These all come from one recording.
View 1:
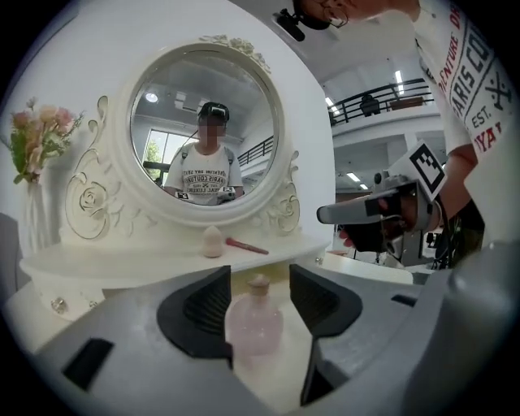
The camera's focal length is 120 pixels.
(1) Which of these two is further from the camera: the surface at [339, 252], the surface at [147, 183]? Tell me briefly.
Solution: It's the surface at [339, 252].
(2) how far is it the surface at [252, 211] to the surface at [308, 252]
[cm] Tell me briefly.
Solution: roughly 19.1 centimeters
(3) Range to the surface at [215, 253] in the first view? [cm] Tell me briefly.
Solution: Close to 21.7 centimeters.
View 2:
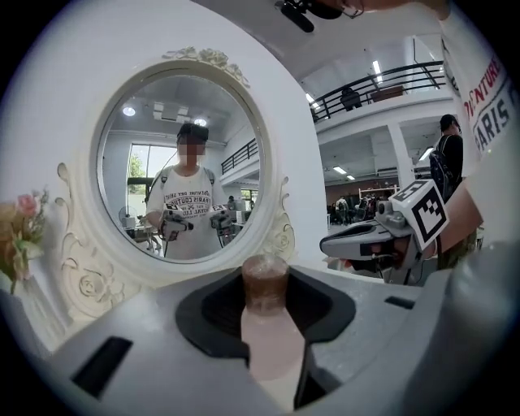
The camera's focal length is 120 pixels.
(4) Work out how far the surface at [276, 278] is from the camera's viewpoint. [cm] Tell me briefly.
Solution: About 8.5 centimeters from the camera.
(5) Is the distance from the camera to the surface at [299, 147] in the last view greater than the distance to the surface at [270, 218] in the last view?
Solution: Yes
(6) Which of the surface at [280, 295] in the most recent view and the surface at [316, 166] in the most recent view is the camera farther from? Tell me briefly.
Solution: I think the surface at [316, 166] in the most recent view.
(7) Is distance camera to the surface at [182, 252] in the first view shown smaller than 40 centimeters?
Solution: Yes
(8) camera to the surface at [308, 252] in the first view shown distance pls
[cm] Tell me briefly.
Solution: The camera is 31.1 centimeters from the surface at [308, 252] in the first view shown.
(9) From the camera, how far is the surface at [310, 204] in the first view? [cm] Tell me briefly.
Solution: Around 54.6 centimeters.
